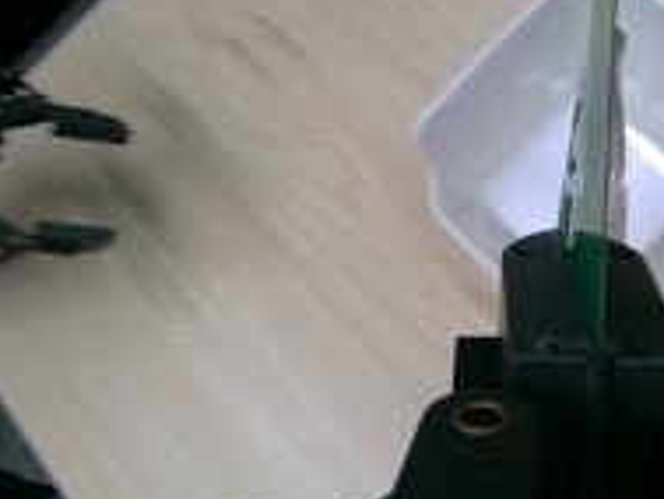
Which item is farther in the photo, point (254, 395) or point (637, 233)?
point (254, 395)

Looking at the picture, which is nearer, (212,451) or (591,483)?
(591,483)

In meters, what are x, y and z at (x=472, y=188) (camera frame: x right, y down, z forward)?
(0.078, -0.034, 0.418)

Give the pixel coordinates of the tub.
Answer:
(483, 191)

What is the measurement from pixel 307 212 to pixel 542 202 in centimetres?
14.6

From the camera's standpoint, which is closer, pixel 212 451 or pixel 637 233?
pixel 637 233

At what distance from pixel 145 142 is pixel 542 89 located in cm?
27.8

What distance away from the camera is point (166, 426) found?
0.48 metres

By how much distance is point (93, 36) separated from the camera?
593 millimetres

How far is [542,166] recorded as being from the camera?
0.42 meters

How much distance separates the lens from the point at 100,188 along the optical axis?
551 mm

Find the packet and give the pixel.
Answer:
(606, 26)

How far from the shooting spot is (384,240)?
45.2 cm

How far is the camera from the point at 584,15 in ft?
1.21

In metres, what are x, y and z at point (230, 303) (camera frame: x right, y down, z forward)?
(-0.059, 0.033, 0.484)

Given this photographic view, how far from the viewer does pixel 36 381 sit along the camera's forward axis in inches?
20.75

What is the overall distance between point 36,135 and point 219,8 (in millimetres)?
158

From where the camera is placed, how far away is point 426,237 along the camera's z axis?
442 millimetres

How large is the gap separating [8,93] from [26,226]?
13.1 cm
